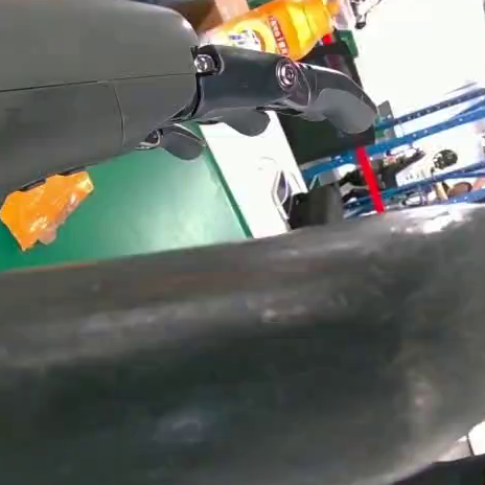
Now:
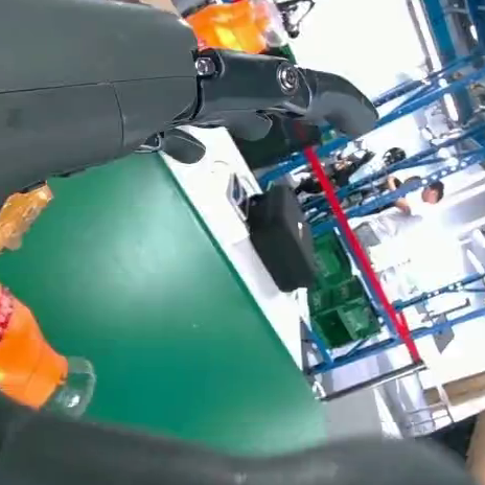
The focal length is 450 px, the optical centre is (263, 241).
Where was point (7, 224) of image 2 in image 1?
[42, 217]
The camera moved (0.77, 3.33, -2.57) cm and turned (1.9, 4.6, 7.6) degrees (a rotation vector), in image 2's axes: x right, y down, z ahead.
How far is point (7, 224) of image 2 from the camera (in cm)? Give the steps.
Match in image 1: (42, 217)
Lens distortion: small
Corrected for the turn = (42, 217) rotated by (-1.9, -4.6, -7.6) degrees = (-5, 264)
Parallax in y = 264 - 224 = 40 px
Pixels from centre = 264 - 241 = 23 px
Depth = (focal length * move down - pixels from centre * move ahead) / parallax = (450 * 3.33 - 23 * (-2.57)) / 40 = (1498.5 - (-59.11)) / 40 = 1557.61 / 40 = 38.9 cm
